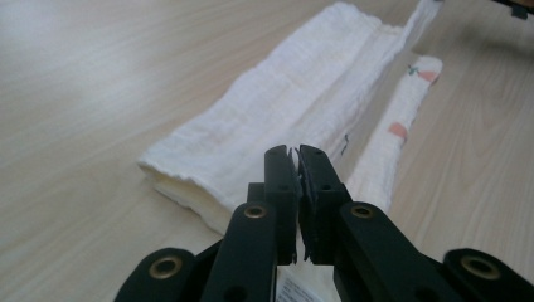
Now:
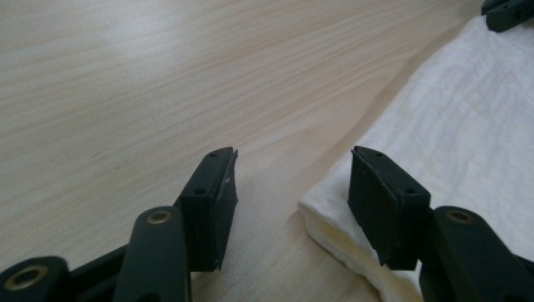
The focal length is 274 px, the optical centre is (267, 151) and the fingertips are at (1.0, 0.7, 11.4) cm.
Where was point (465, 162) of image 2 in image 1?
[280, 116]
